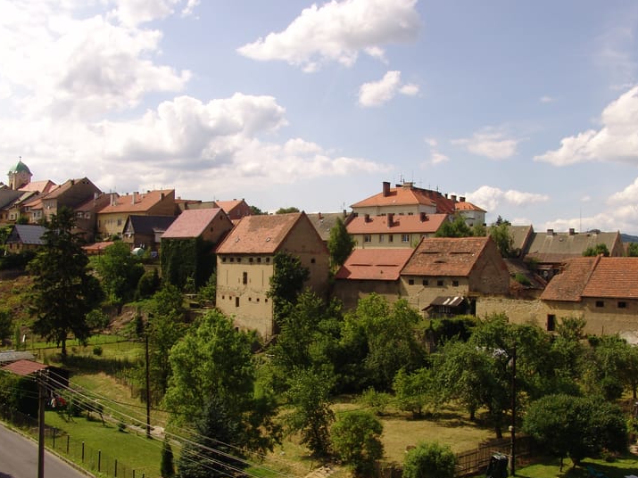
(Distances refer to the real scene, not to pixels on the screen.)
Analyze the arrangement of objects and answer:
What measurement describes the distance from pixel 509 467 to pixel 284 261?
95.9ft

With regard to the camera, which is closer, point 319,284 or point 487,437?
point 487,437

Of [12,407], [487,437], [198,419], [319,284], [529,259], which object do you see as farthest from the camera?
[529,259]

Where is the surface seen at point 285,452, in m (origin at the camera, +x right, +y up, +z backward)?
(-1.74, -11.00, -32.29)

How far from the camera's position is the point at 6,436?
34.5 m

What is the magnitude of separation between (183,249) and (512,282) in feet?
106

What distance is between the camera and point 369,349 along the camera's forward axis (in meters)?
43.0

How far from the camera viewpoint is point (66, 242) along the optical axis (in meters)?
52.7

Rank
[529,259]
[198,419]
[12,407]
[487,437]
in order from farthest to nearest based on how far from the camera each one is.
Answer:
1. [529,259]
2. [12,407]
3. [487,437]
4. [198,419]

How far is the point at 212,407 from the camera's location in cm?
2684

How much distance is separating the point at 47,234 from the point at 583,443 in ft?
144

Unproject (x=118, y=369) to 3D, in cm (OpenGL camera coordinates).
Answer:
(-1501, -978, -4688)

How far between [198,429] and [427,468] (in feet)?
31.3

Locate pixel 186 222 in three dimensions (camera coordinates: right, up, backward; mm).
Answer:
(-14099, 1755, -66996)

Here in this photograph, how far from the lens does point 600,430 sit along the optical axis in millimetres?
26516

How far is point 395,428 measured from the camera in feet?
114

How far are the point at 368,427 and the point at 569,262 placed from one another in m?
25.1

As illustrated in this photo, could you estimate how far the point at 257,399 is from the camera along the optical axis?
1238 inches

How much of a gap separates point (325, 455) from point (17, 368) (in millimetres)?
23439

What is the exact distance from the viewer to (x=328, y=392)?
35927 millimetres

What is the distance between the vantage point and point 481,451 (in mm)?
27990

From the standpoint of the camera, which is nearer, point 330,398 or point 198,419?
point 198,419

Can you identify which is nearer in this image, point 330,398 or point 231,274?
point 330,398
